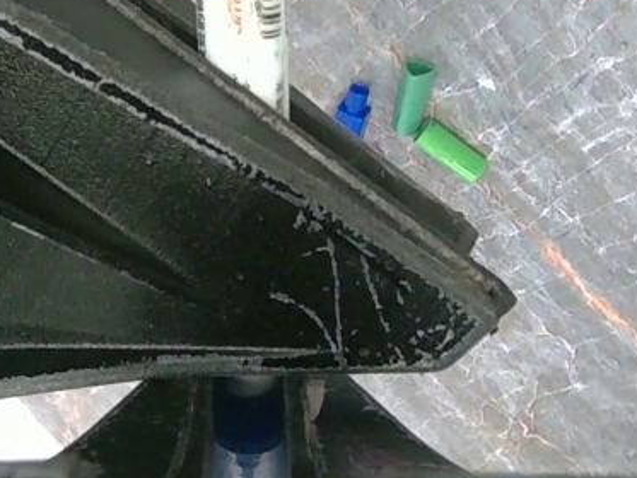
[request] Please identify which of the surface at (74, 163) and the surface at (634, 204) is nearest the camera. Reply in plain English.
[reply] The surface at (74, 163) is nearer.
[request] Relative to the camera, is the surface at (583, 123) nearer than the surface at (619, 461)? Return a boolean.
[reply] True
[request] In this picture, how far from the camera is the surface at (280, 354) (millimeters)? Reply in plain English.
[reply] Its depth is about 101 mm.
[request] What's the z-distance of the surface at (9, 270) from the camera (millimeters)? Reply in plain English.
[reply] Maybe 98 mm.
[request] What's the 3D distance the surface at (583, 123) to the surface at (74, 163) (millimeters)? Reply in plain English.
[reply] They're about 239 mm apart.
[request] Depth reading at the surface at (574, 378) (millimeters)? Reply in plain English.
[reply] 374 mm.
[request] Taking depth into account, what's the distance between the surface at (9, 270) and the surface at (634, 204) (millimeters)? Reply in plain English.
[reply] Somewhere around 263 mm.
